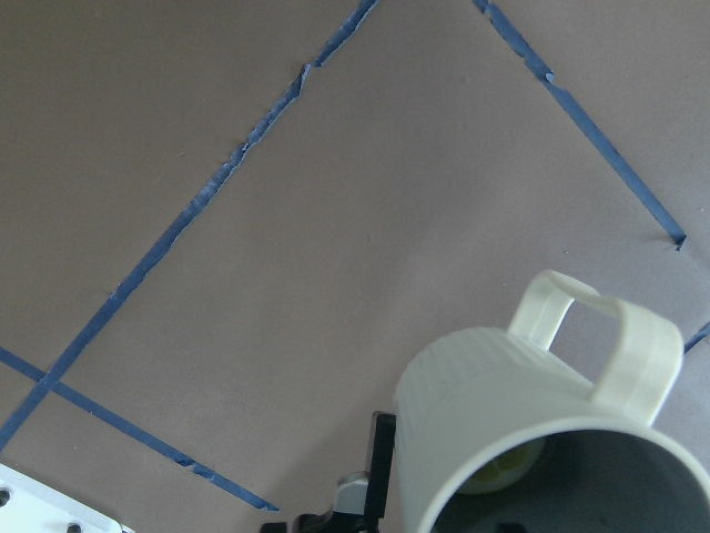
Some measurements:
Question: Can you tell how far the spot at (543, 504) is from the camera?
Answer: about 200 mm

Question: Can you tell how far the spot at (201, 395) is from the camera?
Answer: about 392 mm

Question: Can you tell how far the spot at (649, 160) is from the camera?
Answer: about 387 mm

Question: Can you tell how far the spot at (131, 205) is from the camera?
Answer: about 340 mm

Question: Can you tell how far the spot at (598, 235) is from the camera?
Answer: about 401 mm

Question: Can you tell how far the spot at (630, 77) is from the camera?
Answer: about 364 mm

